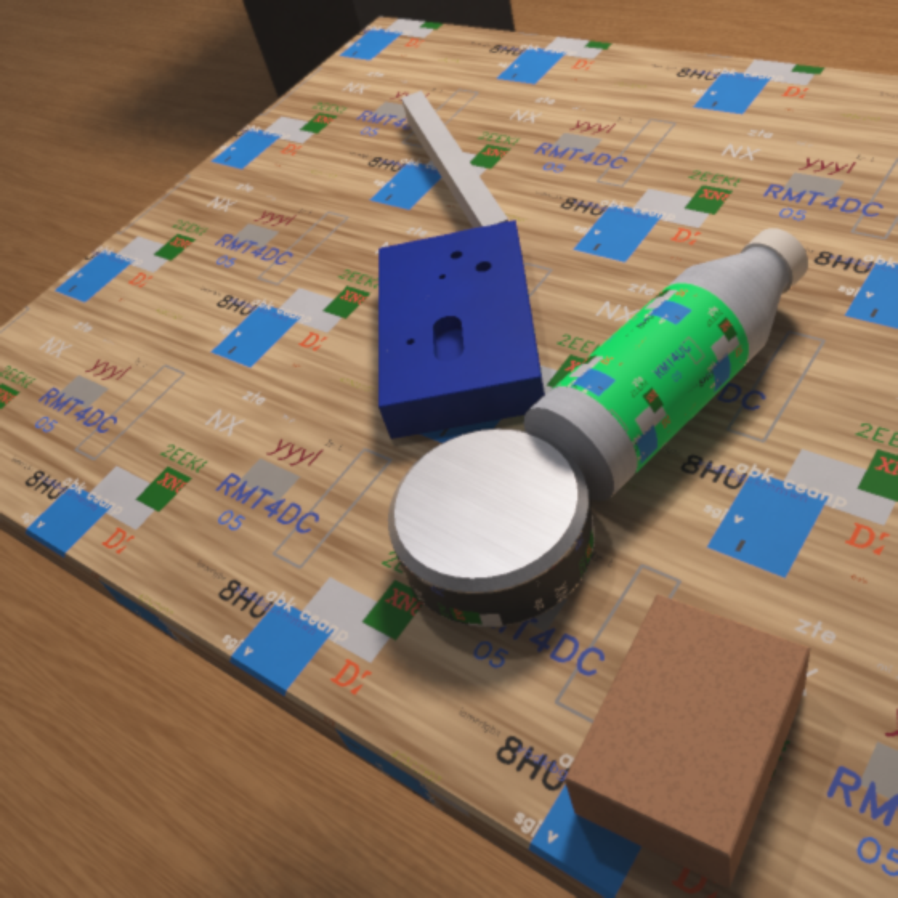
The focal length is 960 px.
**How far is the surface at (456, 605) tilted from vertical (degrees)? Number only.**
0

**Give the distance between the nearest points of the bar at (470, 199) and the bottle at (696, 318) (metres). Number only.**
0.12

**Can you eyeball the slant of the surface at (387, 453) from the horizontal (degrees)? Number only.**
0

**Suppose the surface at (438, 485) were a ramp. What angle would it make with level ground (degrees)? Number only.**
0

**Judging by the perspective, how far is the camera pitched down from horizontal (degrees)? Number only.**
47

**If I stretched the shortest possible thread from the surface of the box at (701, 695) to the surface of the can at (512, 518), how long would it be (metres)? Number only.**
0.04

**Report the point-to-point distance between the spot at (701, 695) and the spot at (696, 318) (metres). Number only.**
0.17

